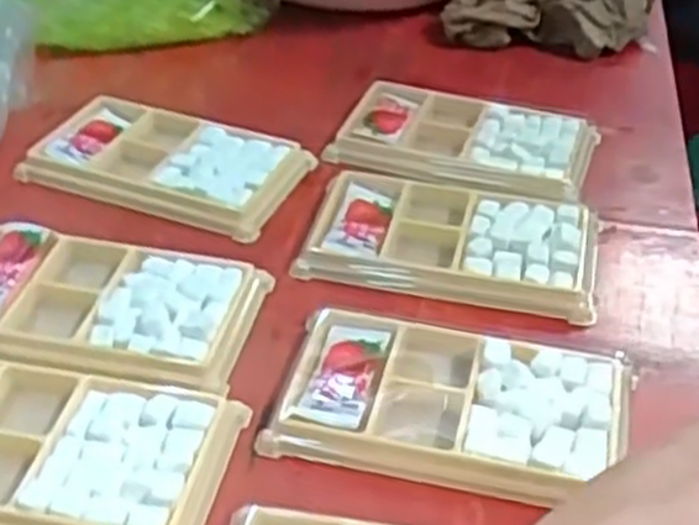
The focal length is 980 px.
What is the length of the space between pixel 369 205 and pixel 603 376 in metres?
0.150

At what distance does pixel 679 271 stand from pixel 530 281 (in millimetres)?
83

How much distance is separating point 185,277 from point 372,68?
0.765 feet

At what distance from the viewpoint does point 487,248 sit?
45.2 centimetres

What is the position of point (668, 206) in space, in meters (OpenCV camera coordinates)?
(0.166, -0.029, 0.506)

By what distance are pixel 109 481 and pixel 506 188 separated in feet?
0.815

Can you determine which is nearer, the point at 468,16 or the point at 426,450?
the point at 426,450

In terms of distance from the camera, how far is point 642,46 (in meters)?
0.636

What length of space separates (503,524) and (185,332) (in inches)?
5.80

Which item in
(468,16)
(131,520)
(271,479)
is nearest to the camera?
(131,520)

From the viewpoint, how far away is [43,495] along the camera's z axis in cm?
33.9

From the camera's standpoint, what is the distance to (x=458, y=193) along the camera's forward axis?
492 mm

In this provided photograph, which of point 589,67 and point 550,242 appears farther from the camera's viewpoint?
point 589,67

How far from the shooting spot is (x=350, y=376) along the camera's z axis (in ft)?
1.283

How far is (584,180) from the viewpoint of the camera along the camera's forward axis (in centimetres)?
50.6

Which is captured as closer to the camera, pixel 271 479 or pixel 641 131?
pixel 271 479

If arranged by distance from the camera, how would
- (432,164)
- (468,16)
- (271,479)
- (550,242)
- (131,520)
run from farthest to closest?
(468,16) → (432,164) → (550,242) → (271,479) → (131,520)

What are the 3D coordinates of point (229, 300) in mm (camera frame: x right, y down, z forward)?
(-52, 17, 424)

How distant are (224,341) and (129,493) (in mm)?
85

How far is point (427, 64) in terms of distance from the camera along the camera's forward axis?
25.17 inches

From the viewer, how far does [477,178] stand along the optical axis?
498 mm

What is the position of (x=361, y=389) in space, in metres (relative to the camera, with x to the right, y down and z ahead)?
(0.005, 0.050, 0.384)

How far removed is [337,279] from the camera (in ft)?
1.476
